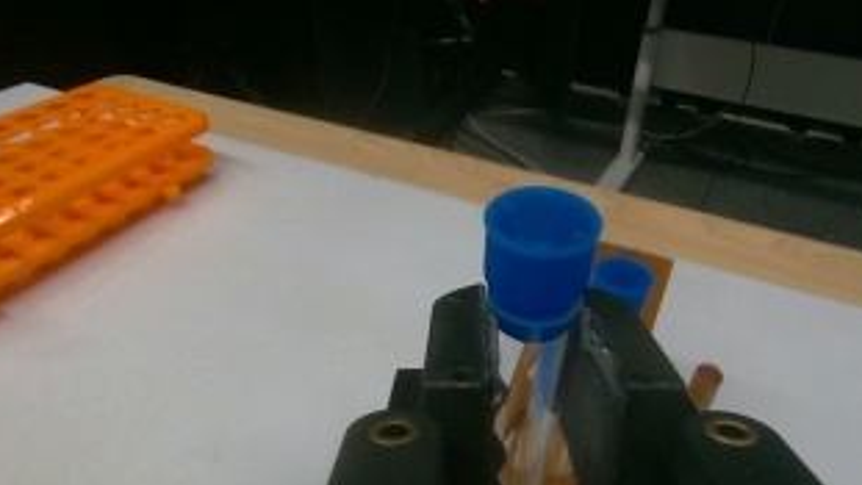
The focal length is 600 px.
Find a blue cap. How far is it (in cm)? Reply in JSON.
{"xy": [544, 223], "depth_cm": 7.7}
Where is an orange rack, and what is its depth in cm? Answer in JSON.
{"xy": [4, 195], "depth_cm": 33.7}
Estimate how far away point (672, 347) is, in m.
0.321
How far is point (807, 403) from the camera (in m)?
0.292
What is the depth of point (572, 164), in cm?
178.0
